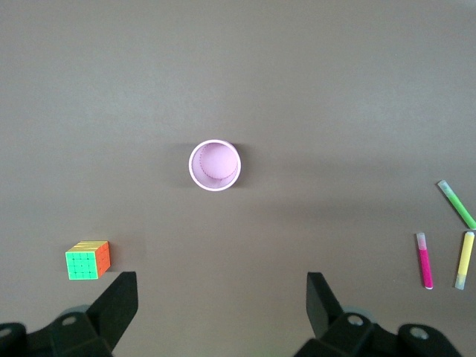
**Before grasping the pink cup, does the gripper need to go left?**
yep

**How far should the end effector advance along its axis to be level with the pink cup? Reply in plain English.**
Roughly 435 millimeters ahead of the tips.

